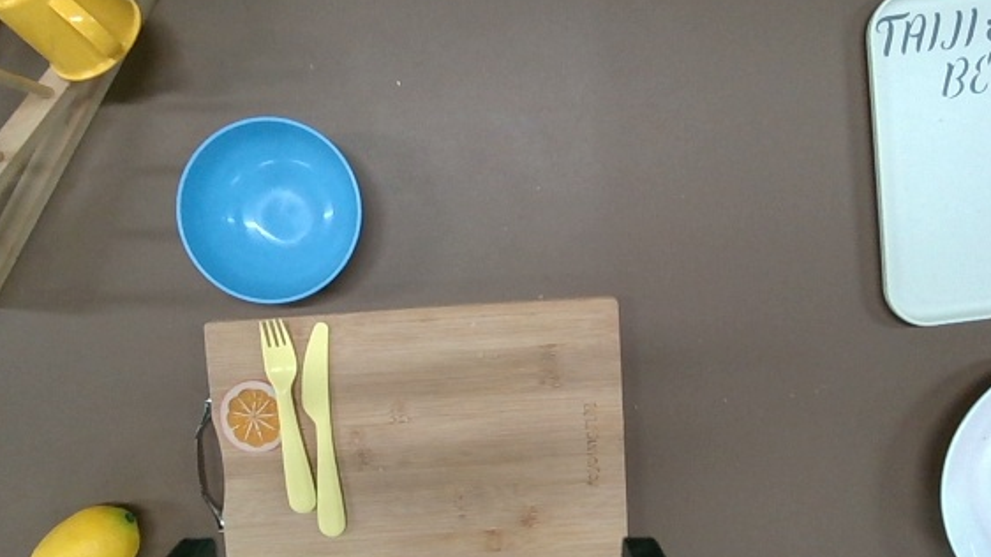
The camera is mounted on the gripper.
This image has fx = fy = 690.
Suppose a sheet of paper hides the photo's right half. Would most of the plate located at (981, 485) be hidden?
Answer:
yes
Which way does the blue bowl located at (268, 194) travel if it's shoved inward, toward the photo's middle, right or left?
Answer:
right
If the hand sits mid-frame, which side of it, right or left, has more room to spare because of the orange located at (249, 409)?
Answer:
right
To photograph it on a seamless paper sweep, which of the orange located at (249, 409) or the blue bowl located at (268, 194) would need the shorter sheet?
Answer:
the orange
